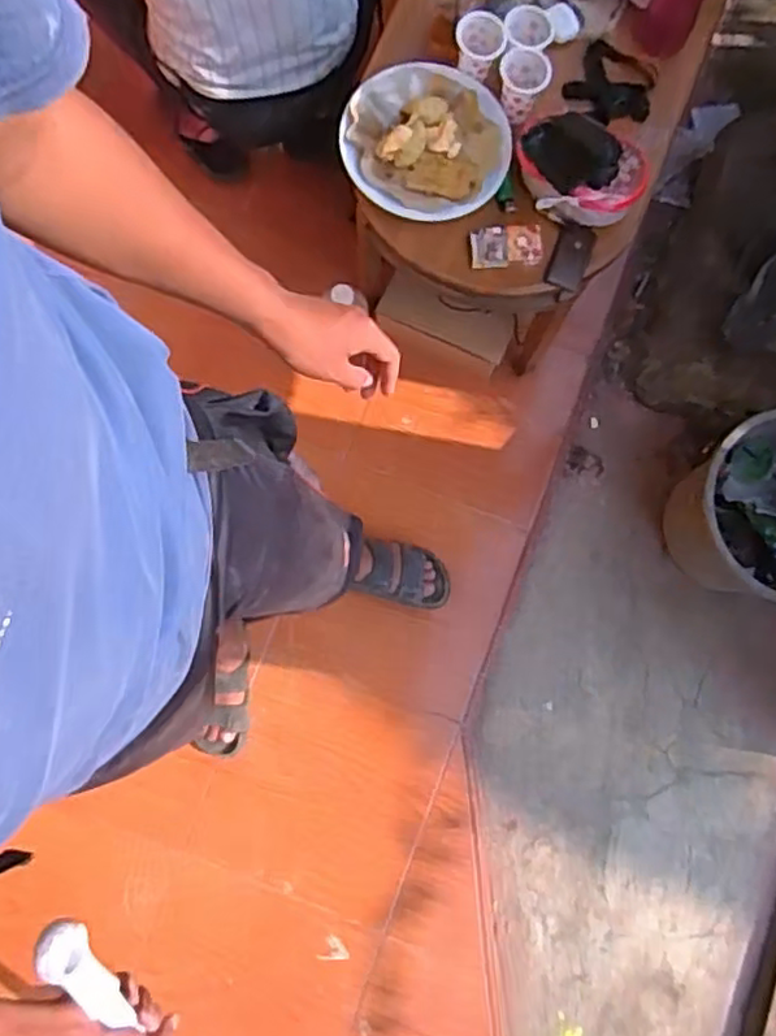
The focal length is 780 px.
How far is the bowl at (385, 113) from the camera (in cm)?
116.3
